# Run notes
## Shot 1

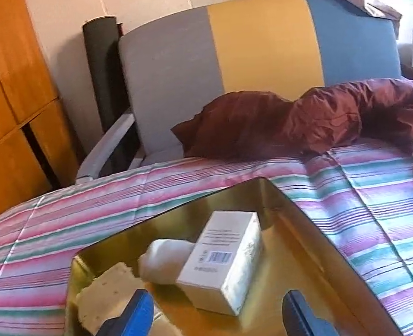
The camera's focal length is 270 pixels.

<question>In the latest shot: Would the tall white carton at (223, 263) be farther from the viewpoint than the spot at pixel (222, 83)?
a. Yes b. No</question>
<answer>b</answer>
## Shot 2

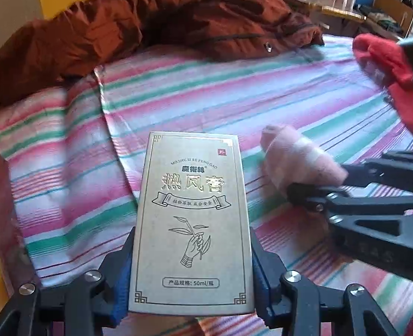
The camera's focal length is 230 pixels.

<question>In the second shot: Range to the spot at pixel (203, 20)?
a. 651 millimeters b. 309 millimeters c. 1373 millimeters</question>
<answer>b</answer>
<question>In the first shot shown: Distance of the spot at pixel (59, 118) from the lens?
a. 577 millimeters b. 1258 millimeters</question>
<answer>b</answer>
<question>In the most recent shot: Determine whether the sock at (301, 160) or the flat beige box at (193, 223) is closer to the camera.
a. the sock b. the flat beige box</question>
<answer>b</answer>
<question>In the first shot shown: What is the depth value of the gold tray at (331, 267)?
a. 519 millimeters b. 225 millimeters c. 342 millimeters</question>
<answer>b</answer>
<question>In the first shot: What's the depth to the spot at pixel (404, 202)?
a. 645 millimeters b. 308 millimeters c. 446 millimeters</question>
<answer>b</answer>
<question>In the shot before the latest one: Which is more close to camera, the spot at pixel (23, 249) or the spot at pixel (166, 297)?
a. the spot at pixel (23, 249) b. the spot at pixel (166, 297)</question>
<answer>b</answer>
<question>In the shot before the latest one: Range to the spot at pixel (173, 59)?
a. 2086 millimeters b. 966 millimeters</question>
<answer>b</answer>
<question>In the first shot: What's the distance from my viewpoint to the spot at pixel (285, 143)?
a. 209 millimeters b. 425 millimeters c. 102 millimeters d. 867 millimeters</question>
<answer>b</answer>
